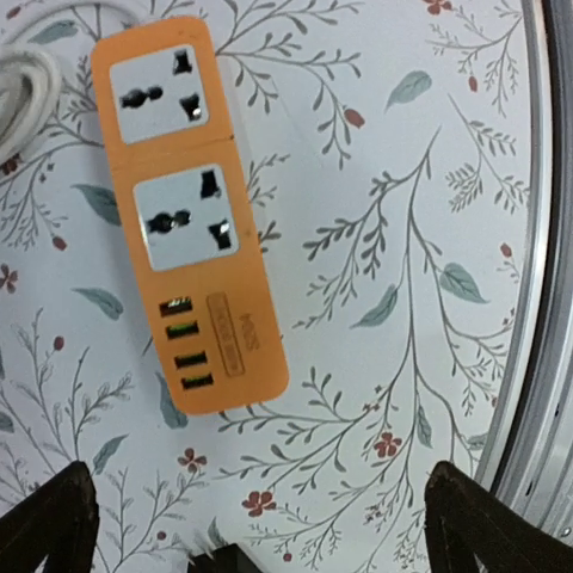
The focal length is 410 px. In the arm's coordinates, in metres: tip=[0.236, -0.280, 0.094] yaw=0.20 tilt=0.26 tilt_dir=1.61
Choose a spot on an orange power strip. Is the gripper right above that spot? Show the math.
Orange power strip: at (162, 108)
Going straight down, the gripper lands at: (252, 384)
Error right in the picture ≈ -0.033 m
Error up in the picture ≈ 0.107 m
Picture right, in the arm's axes = (cos(yaw), sin(yaw)) = (cos(0.20), sin(0.20)) = (0.980, 0.199)
Picture up, in the arm's axes = (-sin(yaw), cos(yaw)) = (-0.199, 0.980)
Move = error right * picture right + error up * picture up = -0.033 * (0.980, 0.199) + 0.107 * (-0.199, 0.980) = (-0.054, 0.098) m
Goal = tip + move = (0.236, -0.280) + (-0.054, 0.098) = (0.182, -0.182) m
Distance to move = sqrt((-0.054)^2 + 0.098^2) = 0.112 m
Lined up (within 0.02 m)? 0.112 >= 0.02, so no
